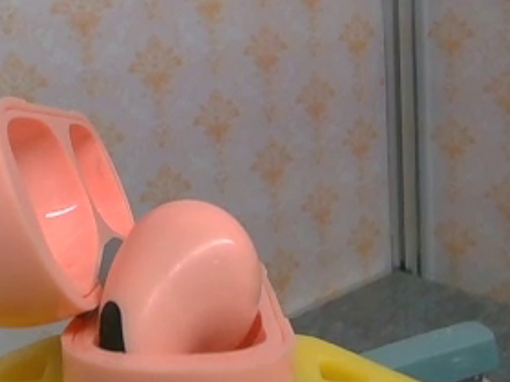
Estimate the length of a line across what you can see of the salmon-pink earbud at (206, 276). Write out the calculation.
Real span: about 1.5 cm
Edge pixels: (108, 276), (262, 276)
Span in the image = 262 - 108 = 154 px
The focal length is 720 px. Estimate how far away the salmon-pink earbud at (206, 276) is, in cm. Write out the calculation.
Depth = focal length * real span / span in the image = 720 * 1.5 / 154 = 7.0 cm
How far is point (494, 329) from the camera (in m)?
0.705
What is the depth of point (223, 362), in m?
0.058
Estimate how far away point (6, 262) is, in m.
0.061
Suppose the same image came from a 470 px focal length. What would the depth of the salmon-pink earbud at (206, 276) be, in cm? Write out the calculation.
Depth = focal length * real span / span in the image = 470 * 1.5 / 154 = 4.6 cm
